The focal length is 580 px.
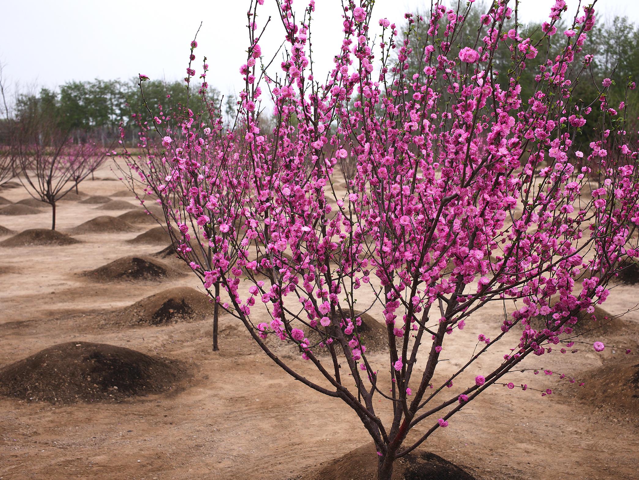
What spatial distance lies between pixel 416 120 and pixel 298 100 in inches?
37.6

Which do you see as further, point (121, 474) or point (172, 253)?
point (172, 253)

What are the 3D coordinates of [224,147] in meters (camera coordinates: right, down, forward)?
(-0.77, -0.74, 4.65)

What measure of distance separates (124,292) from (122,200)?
1461 cm

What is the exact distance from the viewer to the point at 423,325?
296 cm

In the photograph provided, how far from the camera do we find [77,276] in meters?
11.1

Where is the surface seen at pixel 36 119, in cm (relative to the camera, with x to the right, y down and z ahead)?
(-1196, -508, 2423)

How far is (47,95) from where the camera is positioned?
211 feet

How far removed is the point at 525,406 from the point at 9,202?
22603 millimetres

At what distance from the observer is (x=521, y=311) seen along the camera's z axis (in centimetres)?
309

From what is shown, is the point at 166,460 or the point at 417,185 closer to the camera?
the point at 417,185

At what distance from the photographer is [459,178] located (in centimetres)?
306

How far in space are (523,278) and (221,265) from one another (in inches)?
64.7

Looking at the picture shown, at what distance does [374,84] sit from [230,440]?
3.32 meters

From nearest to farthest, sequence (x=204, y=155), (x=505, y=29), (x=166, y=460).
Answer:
(x=166, y=460) < (x=204, y=155) < (x=505, y=29)

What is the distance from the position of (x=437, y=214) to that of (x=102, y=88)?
7283 centimetres

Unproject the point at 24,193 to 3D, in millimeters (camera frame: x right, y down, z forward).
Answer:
(-14645, -2308, 28525)

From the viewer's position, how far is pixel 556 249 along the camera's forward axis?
10.5 feet

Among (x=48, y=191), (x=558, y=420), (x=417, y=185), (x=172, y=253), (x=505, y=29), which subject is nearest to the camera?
(x=417, y=185)

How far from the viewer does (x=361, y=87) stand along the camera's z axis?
2.98 metres

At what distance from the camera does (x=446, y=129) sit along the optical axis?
14.0 ft

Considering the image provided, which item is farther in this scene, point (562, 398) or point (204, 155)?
point (204, 155)

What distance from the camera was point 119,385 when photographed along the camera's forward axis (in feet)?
19.5
